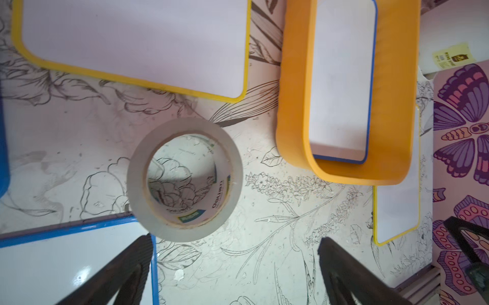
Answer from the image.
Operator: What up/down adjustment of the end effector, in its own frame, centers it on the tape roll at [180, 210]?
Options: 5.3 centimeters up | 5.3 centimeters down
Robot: 5.3 centimeters down
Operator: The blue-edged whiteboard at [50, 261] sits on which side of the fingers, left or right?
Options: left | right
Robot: left
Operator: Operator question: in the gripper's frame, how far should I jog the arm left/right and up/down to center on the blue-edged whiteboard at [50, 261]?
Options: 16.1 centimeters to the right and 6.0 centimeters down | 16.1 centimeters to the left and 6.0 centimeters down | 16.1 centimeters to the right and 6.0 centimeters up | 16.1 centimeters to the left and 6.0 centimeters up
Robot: 16.1 centimeters to the left and 6.0 centimeters down
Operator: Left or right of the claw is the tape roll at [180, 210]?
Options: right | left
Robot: left
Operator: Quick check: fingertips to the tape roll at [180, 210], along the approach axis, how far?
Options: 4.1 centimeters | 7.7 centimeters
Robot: 7.7 centimeters
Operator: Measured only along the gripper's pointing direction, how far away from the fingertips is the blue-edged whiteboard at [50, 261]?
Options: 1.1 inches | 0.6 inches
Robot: 1.1 inches
